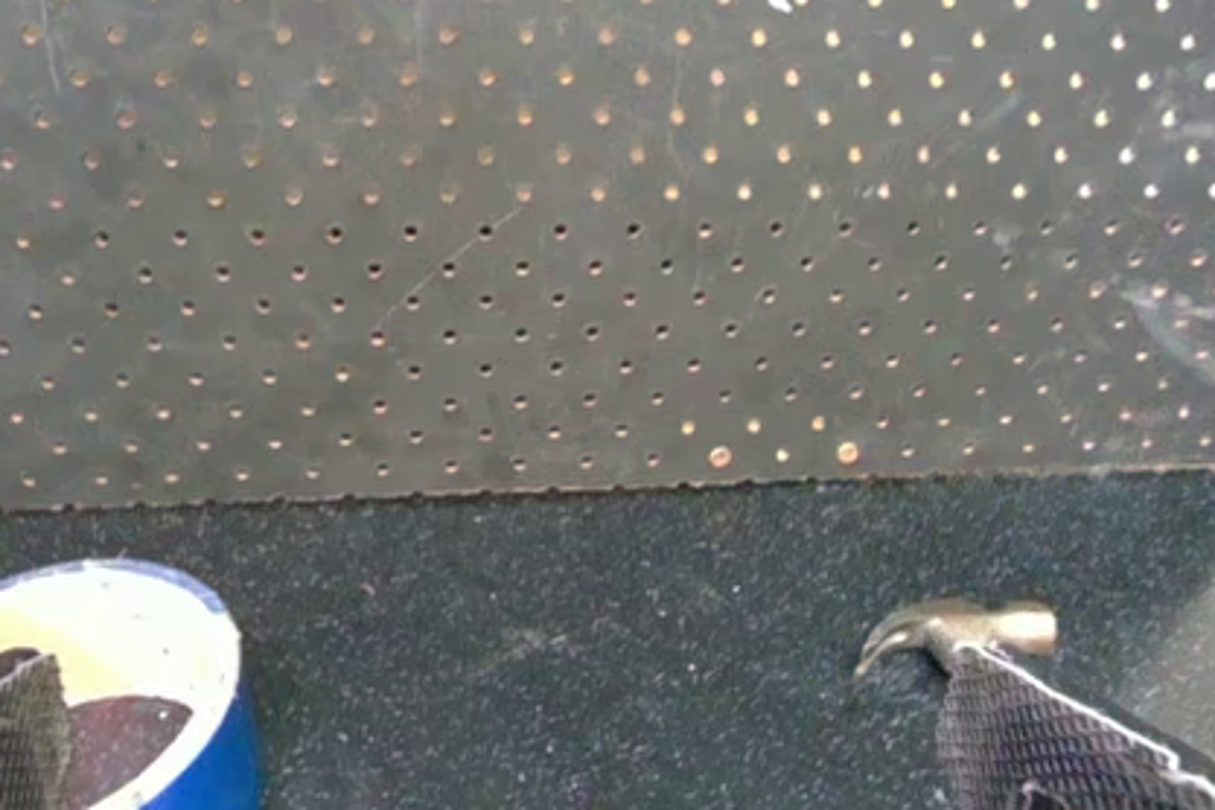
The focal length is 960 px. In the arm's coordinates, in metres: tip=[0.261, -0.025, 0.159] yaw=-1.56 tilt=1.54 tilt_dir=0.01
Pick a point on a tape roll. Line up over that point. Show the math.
Tape roll: at (202, 776)
Going straight down, the gripper lands: below the image
Error right in the image: about -0.067 m
Error up in the image: about 0.069 m
Image right, in the arm's axes = (cos(yaw), sin(yaw)) = (cos(-1.56), sin(-1.56)) = (0.011, -1.000)
Image up, in the arm's axes = (-sin(yaw), cos(yaw)) = (1.000, 0.011)
Move = error right * image right + error up * image up = -0.067 * (0.011, -1.000) + 0.069 * (1.000, 0.011) = (0.068, 0.068) m
Target = tip + move = (0.261, -0.025) + (0.068, 0.068) = (0.329, 0.043) m
Length of the move = sqrt(0.068^2 + 0.068^2) = 0.096 m
Lined up to begin with (within 0.02 m)? 0.096 >= 0.02, so no
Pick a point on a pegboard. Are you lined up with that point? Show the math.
Pegboard: at (514, 185)
Going straight down, the gripper lands: below the image
Error right in the image: about 0.000 m
Error up in the image: about 0.254 m
Image right, in the arm's axes = (cos(yaw), sin(yaw)) = (cos(-1.56), sin(-1.56)) = (0.011, -1.000)
Image up, in the arm's axes = (-sin(yaw), cos(yaw)) = (1.000, 0.011)
Move = error right * image right + error up * image up = 0.000 * (0.011, -1.000) + 0.254 * (1.000, 0.011) = (0.254, 0.003) m
Target = tip + move = (0.261, -0.025) + (0.254, 0.003) = (0.515, -0.022) m
Length of the move = sqrt(0.254^2 + 0.003^2) = 0.254 m
Lined up (within 0.02 m)? 0.254 >= 0.02, so no
